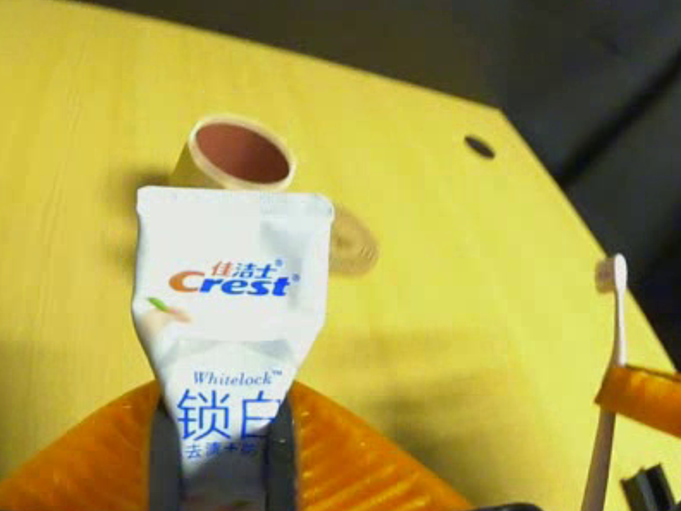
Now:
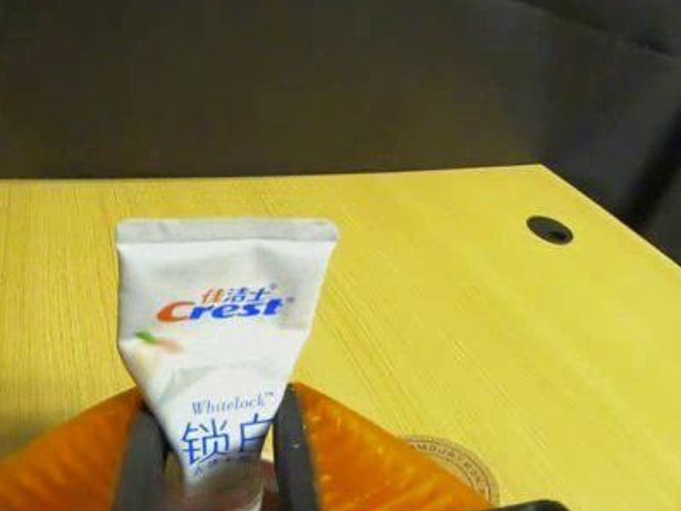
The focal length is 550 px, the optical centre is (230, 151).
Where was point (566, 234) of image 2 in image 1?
[488, 151]
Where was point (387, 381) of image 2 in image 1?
[326, 168]
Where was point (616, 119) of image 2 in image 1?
[563, 91]
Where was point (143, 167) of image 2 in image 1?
[217, 26]
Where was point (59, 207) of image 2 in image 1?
[161, 36]
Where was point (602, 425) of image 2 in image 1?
[454, 248]
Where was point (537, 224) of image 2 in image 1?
[471, 140]
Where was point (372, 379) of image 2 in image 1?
[317, 165]
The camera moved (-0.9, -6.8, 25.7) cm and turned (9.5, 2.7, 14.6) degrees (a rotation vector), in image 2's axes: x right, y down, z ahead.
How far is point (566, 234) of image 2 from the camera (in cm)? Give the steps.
Match in image 1: (488, 151)
Lens distortion: too large to triangulate
Depth ≈ 49.1 cm
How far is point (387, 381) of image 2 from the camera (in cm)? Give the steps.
Match in image 1: (326, 168)
Lens distortion: too large to triangulate
Depth ≈ 29.6 cm
